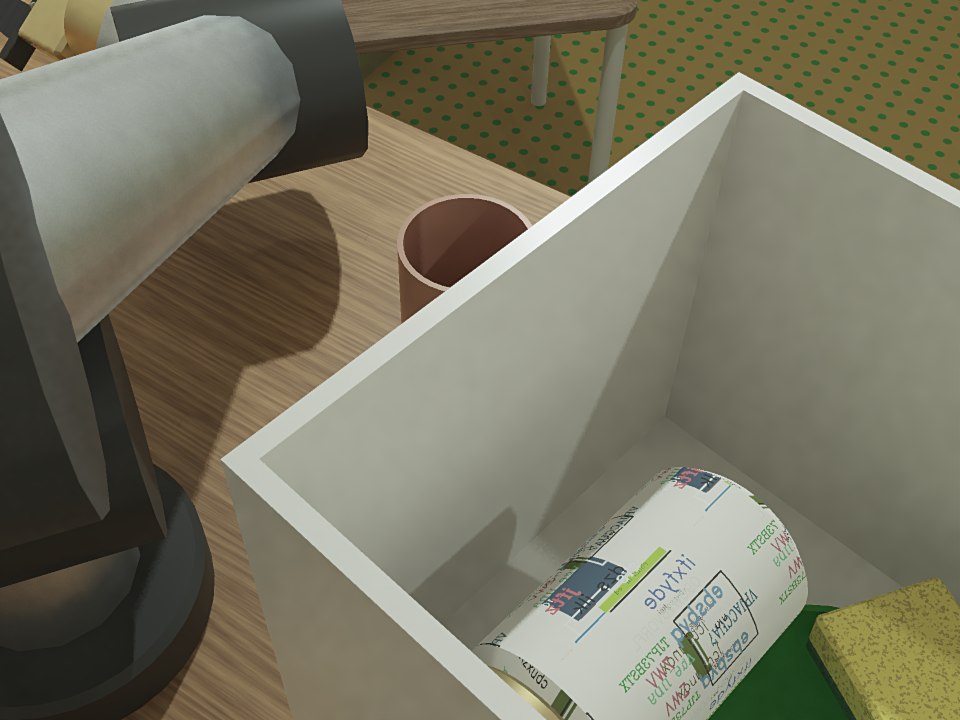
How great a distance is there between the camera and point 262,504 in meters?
0.334

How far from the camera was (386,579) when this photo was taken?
0.315 meters

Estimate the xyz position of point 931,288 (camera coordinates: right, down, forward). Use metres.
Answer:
(0.173, -0.027, 0.442)

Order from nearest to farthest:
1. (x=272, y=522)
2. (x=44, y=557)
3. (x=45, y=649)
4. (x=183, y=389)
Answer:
(x=272, y=522) < (x=44, y=557) < (x=45, y=649) < (x=183, y=389)

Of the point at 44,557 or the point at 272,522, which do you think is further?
the point at 44,557

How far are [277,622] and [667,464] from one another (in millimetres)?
260

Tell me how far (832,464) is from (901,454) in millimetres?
43

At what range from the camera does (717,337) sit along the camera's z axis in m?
0.551

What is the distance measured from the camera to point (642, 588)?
0.412 metres

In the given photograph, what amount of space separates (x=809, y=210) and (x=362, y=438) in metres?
0.209

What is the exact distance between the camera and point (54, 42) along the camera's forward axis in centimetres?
66.9

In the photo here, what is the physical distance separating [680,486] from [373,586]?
17.2 centimetres

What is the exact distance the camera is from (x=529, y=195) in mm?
733

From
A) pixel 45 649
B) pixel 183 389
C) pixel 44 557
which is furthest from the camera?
pixel 183 389

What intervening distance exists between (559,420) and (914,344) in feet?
0.492

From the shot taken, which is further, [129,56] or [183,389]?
[183,389]

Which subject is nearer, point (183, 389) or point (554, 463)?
point (554, 463)

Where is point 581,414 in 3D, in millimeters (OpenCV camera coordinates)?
(46, 25, 523)

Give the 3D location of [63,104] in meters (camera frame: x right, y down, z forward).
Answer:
(-0.128, -0.079, 0.354)

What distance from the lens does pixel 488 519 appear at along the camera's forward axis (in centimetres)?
51.0

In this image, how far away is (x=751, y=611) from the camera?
16.64 inches

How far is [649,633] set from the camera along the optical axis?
0.403 m

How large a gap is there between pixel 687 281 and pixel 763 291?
1.41 inches
